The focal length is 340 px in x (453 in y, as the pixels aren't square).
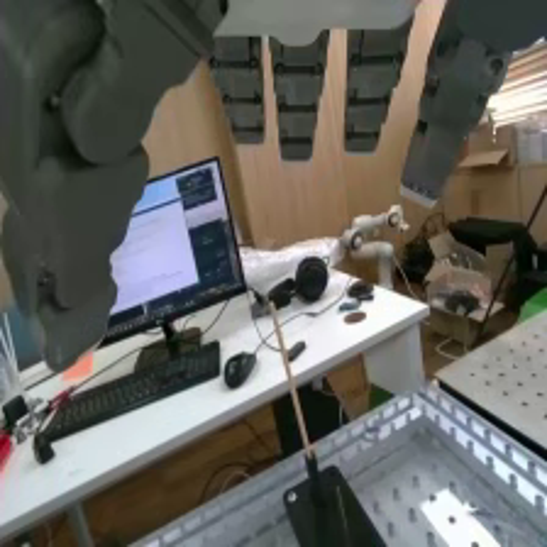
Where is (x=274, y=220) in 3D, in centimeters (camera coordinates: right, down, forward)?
(-1.9, -30.3, 261.8)

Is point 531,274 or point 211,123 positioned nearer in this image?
point 531,274

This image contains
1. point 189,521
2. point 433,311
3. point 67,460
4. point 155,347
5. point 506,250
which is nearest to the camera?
point 189,521

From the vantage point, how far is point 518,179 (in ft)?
8.459

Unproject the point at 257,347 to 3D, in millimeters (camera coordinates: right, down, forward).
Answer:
(-51, 150, 886)

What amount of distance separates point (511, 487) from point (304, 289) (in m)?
0.756

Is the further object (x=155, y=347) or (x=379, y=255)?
(x=379, y=255)

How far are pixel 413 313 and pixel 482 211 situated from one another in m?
2.614

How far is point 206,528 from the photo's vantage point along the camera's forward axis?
380 millimetres

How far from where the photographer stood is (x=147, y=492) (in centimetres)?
174.1

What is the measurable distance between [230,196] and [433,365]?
1.778 metres

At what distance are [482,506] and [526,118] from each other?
9.548 feet

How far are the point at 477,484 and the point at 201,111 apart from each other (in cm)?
268.8

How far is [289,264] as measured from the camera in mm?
1157

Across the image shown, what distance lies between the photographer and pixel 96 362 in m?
1.128

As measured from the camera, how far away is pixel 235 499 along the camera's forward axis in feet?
1.313

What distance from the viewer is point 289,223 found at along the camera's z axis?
8.708 feet

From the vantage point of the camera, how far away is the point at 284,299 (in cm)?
105.8

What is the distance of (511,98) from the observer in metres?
2.556

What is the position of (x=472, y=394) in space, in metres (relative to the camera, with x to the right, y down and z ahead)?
(0.258, 0.122, 0.439)

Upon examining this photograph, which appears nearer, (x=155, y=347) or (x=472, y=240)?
(x=155, y=347)

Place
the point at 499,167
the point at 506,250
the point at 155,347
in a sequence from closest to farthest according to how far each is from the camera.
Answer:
1. the point at 155,347
2. the point at 506,250
3. the point at 499,167

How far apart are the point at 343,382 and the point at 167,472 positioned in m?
1.077
